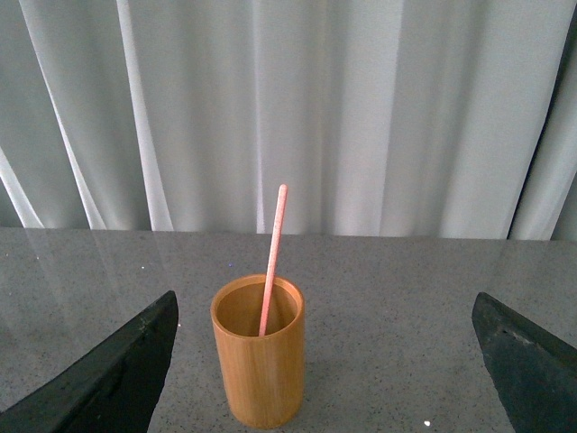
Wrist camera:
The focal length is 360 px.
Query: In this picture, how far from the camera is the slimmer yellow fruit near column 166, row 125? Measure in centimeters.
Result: Can't see any slimmer yellow fruit
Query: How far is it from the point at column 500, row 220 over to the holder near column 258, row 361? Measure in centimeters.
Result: 52.3cm
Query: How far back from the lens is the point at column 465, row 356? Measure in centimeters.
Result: 42.1cm
